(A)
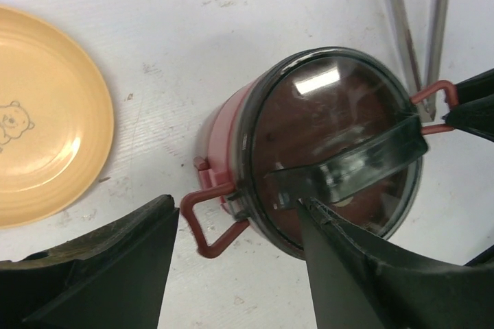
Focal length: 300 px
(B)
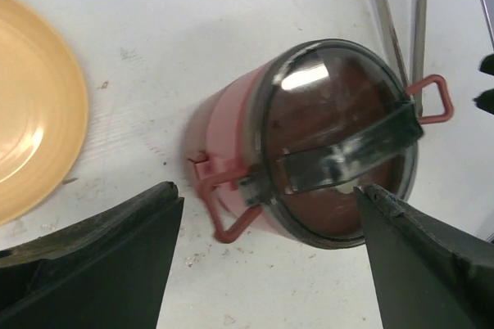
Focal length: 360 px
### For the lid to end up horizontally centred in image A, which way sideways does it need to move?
left

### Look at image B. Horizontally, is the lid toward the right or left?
right

